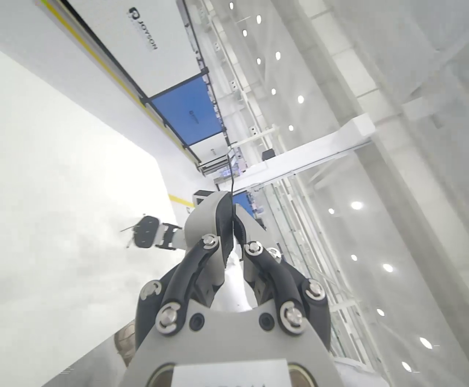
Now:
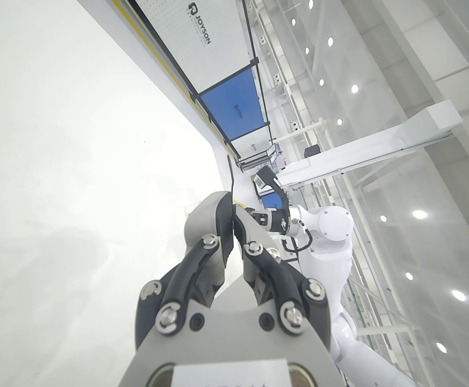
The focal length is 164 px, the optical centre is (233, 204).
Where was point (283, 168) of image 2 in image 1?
[243, 171]
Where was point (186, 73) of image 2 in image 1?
[134, 77]
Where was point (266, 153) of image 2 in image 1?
[226, 157]
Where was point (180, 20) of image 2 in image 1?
[121, 24]
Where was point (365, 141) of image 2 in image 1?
[309, 145]
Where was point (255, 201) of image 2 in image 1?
hidden
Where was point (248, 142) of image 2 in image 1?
[207, 146]
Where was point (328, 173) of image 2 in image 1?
[283, 174]
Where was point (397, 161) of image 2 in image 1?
[337, 162]
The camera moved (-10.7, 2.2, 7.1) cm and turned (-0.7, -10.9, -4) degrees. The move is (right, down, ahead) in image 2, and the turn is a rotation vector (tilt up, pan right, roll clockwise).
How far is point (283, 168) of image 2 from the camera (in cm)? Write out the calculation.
In image 1: (243, 171)
Lens distortion: small
Corrected for the turn = (243, 171) rotated by (0.7, 10.9, 4) degrees = (278, 170)
Disparity in x = 278 − 283 = -5 px, too small to triangulate
Depth by eye ≈ 425.2 cm
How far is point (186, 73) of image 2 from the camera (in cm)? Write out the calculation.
In image 1: (134, 77)
Lens distortion: small
Corrected for the turn = (134, 77) rotated by (0.7, 10.9, 4) degrees = (180, 80)
Disparity in y = 80 − 73 = 7 px, too small to triangulate
Depth by eye ≈ 212.1 cm
